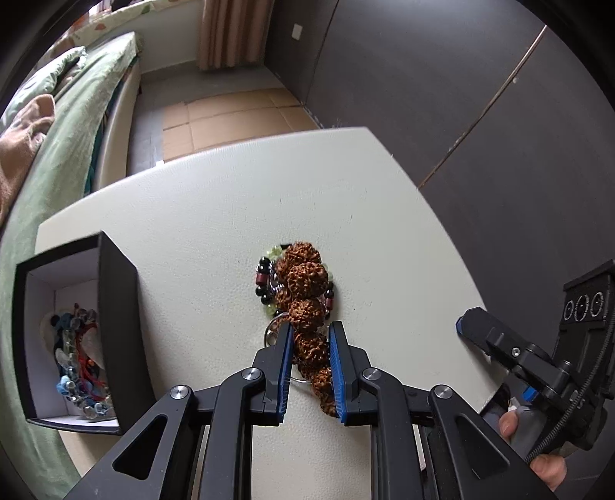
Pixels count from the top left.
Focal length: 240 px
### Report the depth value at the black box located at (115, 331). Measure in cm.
The depth is 9.4 cm.

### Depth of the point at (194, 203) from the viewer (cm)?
Close to 17.8 cm.

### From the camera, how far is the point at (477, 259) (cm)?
The depth is 49.9 cm.

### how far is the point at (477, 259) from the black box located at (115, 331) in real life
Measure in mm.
Roughly 677 mm in a straight line.

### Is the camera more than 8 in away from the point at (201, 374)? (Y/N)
N

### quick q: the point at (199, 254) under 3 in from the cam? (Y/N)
N

